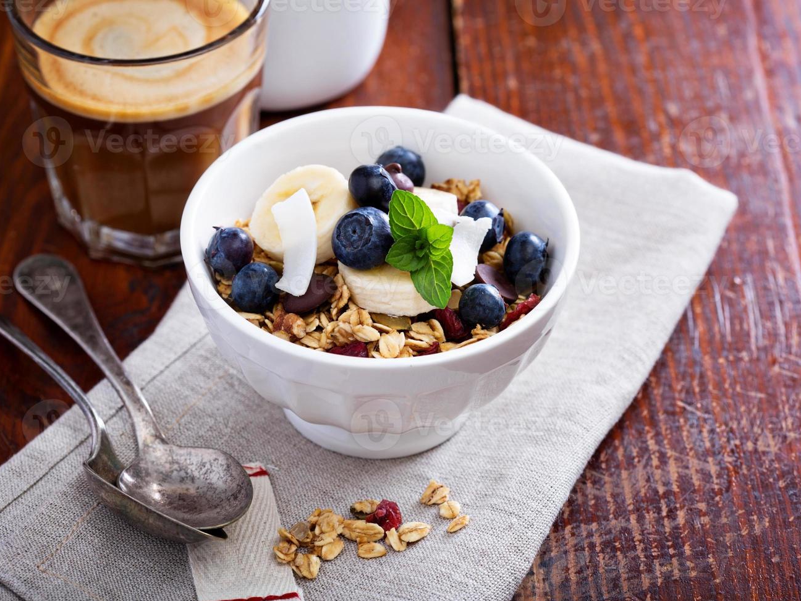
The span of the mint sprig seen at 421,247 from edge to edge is 0.021 m.
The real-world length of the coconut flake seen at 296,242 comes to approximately 0.032 m.
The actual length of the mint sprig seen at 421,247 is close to 0.037 m.
